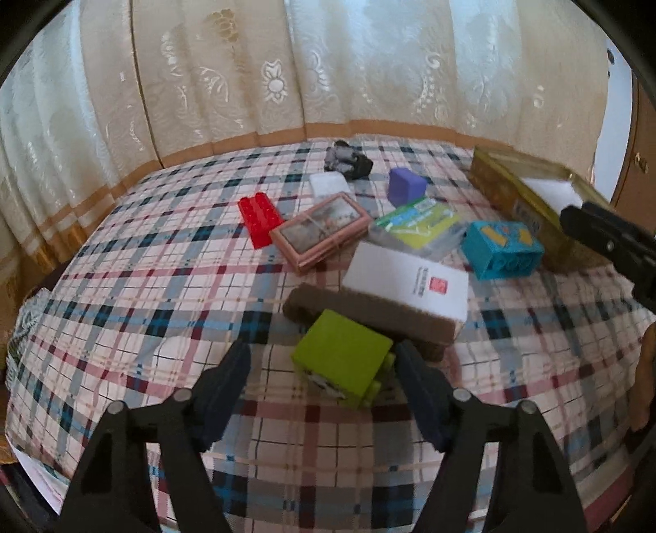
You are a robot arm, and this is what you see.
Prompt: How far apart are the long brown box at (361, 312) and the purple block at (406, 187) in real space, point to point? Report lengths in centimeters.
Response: approximately 14.0 cm

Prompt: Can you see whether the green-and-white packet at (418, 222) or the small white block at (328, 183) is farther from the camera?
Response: the small white block

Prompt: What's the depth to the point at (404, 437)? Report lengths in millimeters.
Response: approximately 105 mm

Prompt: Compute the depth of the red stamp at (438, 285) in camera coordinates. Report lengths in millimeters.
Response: approximately 137 mm

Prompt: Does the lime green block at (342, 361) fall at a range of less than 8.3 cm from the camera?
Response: no

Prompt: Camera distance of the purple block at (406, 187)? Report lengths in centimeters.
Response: approximately 20.8 cm

